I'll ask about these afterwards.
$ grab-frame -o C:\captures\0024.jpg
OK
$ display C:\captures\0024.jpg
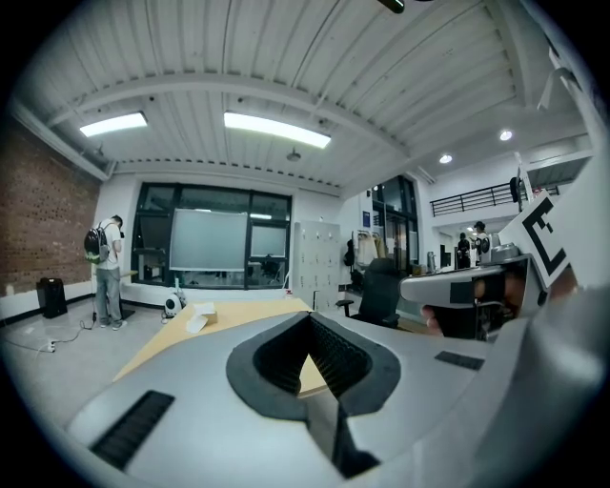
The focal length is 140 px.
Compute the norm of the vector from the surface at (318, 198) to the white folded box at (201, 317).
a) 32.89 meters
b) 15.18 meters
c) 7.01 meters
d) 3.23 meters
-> d
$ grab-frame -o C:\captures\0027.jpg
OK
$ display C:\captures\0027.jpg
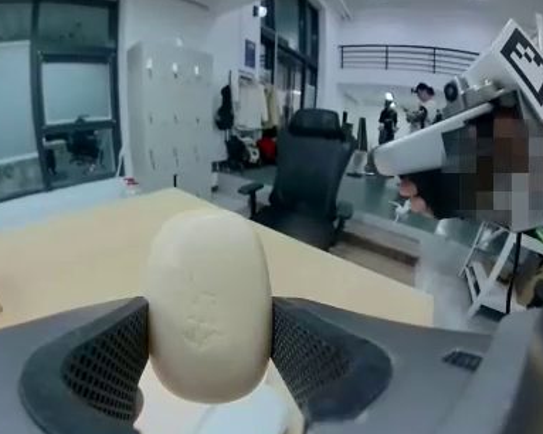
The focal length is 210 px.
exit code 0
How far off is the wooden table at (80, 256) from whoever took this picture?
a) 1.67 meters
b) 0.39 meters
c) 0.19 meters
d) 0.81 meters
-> b
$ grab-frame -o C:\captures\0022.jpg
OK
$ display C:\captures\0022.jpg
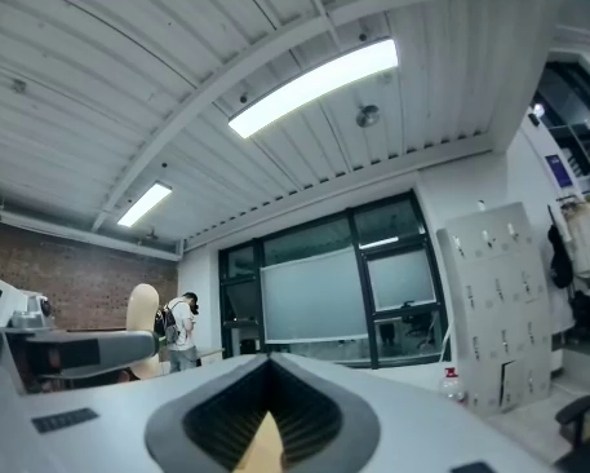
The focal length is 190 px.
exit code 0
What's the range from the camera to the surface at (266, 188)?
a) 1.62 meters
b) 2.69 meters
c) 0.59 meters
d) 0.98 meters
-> b
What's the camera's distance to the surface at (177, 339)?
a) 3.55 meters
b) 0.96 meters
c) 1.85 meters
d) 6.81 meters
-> c
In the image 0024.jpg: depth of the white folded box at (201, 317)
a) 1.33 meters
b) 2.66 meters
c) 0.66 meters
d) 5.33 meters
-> c
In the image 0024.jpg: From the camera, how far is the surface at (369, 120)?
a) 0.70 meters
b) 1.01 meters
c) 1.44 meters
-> c
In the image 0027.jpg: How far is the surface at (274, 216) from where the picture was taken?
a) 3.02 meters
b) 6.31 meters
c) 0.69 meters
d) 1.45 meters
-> d
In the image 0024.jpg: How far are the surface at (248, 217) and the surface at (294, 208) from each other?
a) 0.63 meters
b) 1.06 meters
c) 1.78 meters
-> b
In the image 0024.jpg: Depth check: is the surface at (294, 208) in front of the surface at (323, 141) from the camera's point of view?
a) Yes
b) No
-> b
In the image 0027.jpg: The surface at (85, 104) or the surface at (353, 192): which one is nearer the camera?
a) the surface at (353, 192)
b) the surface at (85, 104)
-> b
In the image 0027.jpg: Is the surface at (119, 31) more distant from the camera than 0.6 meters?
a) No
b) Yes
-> b
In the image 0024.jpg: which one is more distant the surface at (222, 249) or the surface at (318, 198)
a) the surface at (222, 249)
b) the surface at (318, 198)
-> b
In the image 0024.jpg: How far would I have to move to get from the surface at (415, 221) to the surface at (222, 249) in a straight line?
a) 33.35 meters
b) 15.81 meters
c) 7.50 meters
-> c
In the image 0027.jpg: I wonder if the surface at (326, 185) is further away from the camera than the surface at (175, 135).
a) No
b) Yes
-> a
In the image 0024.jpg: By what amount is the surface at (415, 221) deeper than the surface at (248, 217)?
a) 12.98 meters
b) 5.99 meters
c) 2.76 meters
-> c
